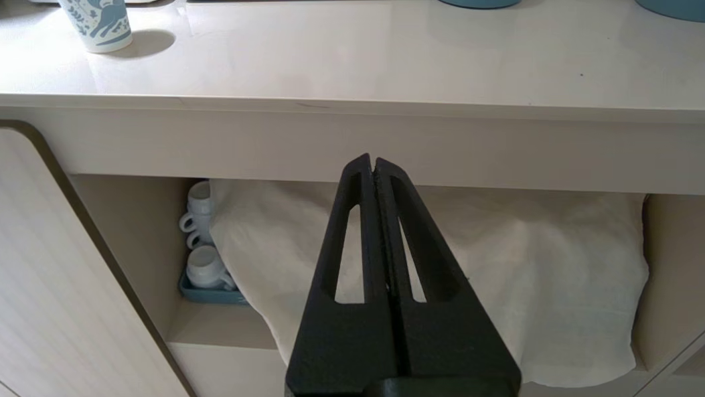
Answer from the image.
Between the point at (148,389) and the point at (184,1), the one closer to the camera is the point at (184,1).
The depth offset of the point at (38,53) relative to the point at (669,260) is -214 mm.
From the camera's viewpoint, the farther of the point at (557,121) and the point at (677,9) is the point at (677,9).
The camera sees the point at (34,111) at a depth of 415 mm.
